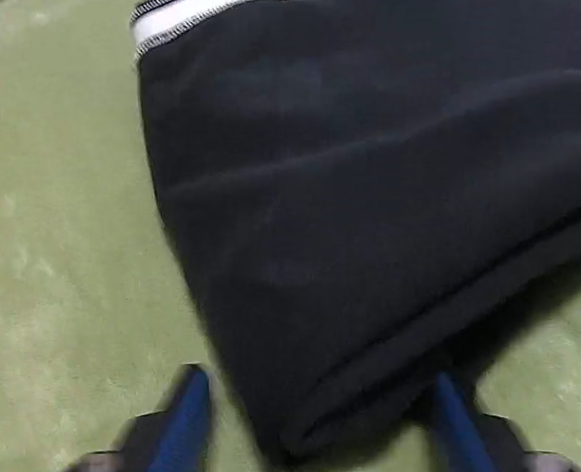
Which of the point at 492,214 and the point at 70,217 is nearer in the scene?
the point at 492,214

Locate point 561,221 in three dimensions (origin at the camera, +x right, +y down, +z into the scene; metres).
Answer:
(0.087, -0.005, 0.132)

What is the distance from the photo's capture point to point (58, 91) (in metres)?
0.292

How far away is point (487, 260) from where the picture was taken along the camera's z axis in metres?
0.123

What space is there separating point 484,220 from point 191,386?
3.73 inches

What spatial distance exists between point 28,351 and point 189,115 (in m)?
0.118

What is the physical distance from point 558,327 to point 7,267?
224 mm

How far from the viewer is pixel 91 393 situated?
0.136 meters

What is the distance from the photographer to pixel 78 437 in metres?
0.125

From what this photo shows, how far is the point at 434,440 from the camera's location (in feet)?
0.389

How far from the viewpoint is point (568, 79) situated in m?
0.174

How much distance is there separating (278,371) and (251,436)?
27 millimetres

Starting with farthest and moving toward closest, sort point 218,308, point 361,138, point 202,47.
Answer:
point 202,47 > point 361,138 > point 218,308

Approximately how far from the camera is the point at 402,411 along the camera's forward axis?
0.376ft

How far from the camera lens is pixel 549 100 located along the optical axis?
16.4 centimetres

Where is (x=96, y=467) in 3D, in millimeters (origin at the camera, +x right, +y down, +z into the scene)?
(-39, 44, 76)

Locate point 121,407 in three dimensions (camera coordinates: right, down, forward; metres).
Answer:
(-0.054, 0.053, 0.132)

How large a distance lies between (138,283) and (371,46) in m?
0.150

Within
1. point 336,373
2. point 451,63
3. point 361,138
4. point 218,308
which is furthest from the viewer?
point 451,63

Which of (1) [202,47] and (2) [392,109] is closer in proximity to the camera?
(2) [392,109]

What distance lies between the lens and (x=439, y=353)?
0.119 m

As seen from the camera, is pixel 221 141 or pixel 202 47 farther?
pixel 202 47

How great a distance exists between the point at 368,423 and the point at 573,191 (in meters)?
0.101
